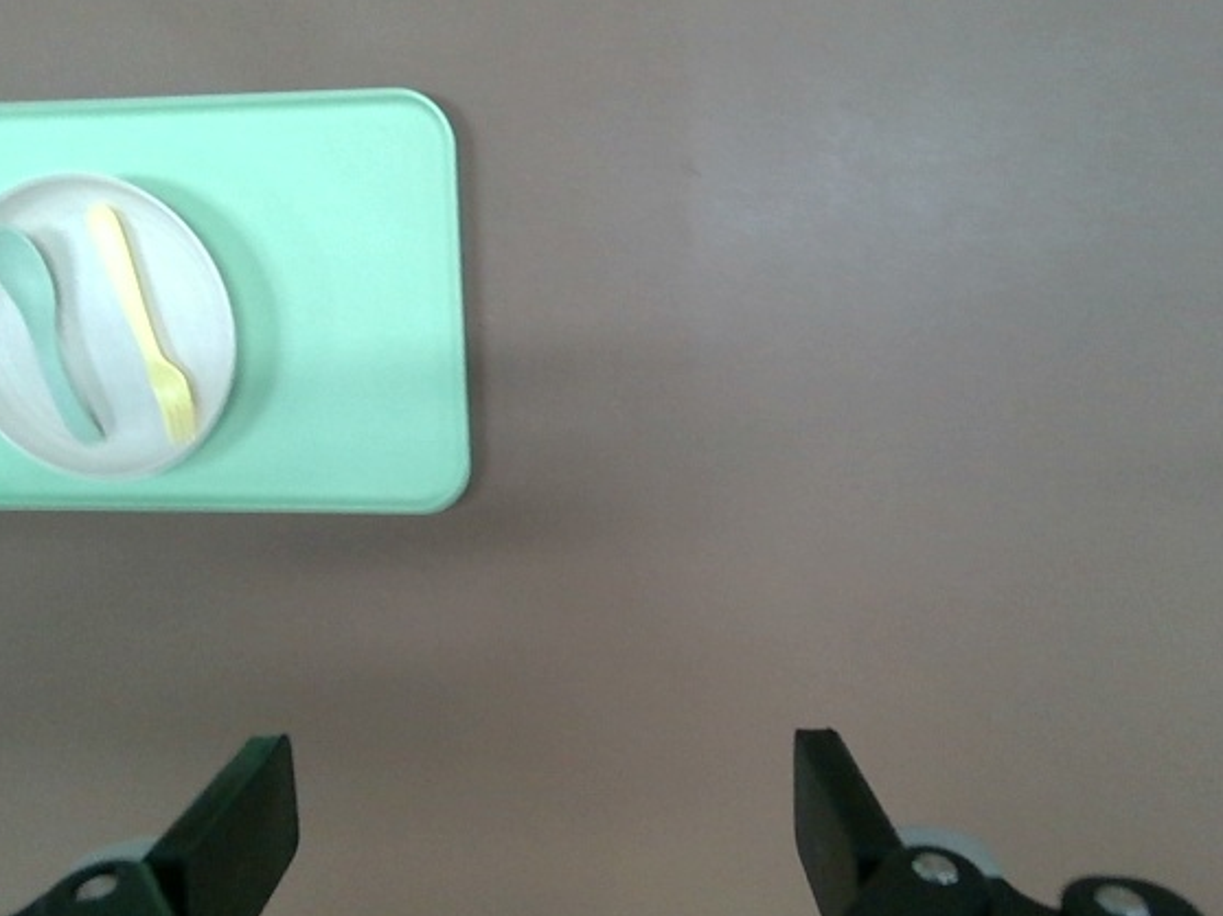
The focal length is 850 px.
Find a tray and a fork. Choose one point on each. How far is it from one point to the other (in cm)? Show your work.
Tray: pixel (321, 202), depth ≈ 53.5 cm
Fork: pixel (169, 386), depth ≈ 55.9 cm
Difference across the image ≈ 15.8 cm
Depth difference = 55.9 - 53.5 = 2.4 cm
Total distance = √(difference across the image² + depth difference²) = √(15.8² + 2.4²) = 16.0 cm
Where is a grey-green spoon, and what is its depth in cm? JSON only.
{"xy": [14, 257], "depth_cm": 54.0}
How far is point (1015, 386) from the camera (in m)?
0.518
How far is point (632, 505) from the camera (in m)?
0.556
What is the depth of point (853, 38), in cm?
49.0
